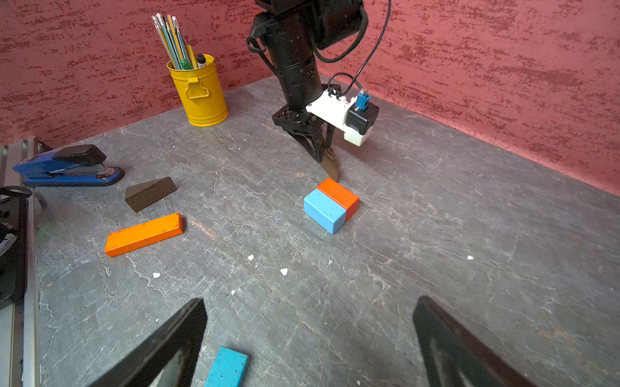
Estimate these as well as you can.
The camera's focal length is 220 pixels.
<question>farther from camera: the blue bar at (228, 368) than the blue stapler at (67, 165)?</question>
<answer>No.</answer>
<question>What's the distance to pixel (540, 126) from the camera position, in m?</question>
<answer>About 0.400 m.</answer>
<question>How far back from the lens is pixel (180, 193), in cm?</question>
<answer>About 36.2 cm.</answer>
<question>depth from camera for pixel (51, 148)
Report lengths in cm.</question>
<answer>About 49.5 cm.</answer>
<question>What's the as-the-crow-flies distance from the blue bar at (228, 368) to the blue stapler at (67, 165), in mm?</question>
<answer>About 403 mm.</answer>
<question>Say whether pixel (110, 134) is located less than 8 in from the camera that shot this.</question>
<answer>No.</answer>
